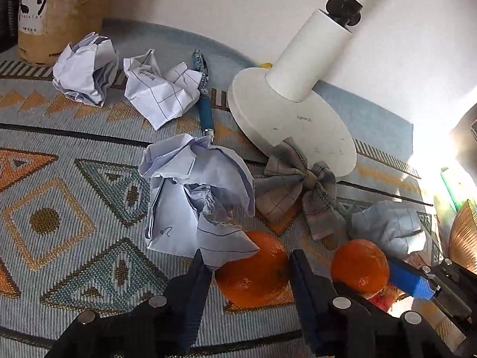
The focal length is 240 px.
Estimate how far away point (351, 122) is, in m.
0.33
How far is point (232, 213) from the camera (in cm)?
10.7
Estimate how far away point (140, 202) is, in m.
0.13
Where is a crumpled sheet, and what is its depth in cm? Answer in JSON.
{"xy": [196, 190], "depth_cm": 9.7}
